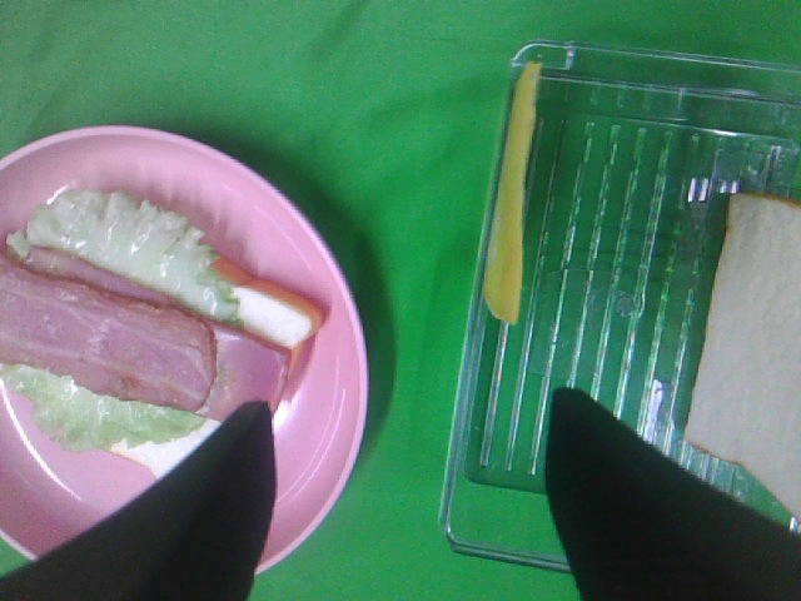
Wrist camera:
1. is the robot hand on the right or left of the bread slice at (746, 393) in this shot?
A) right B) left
B
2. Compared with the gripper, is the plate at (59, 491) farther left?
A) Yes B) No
A
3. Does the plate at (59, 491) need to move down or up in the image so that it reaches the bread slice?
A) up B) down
A
